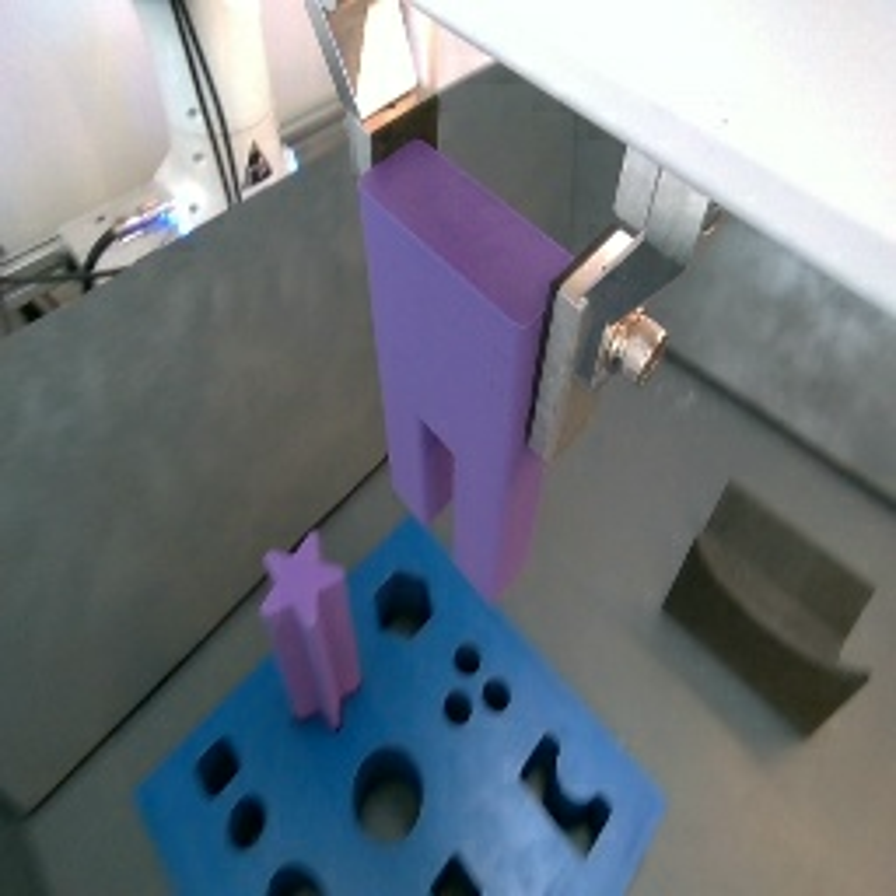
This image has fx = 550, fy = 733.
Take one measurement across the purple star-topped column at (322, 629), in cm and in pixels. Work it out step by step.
Physical span ≈ 4.3 cm
Edges: (274, 637), (351, 625)
Span in pixels = √((351 − 274)² + (637 − 625)²) = 78 px
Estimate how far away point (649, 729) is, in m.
0.401
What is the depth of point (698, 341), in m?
0.594
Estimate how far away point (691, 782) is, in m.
0.383
